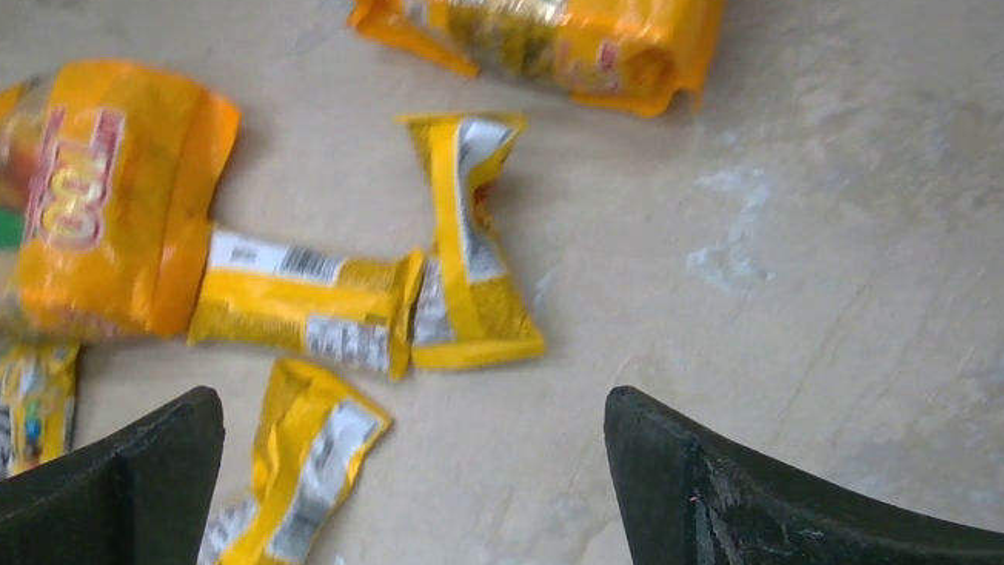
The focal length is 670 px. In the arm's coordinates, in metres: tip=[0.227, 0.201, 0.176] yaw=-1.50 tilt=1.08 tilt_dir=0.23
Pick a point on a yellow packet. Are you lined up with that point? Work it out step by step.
Yellow packet: pixel (324, 422)
Where the gripper would land, going straight down: (518, 422)
Offset right in the image ≈ -0.088 m
Offset up in the image ≈ -0.001 m
Image right, in the arm's axes = (cos(yaw), sin(yaw)) = (cos(-1.50), sin(-1.50)) = (0.071, -0.997)
Image up, in the arm's axes = (-sin(yaw), cos(yaw)) = (0.997, 0.071)
Move = offset right × image right + offset up × image up = -0.088 × (0.071, -0.997) + (-0.001) × (0.997, 0.071) = (-0.007, 0.088) m
Goal = tip + move = (0.227, 0.201) + (-0.007, 0.088) = (0.220, 0.289) m
Distance to move = √((-0.007)² + 0.088²) = 0.088 m
Lined up (within 0.02 m)? 0.088 ≥ 0.02, so no
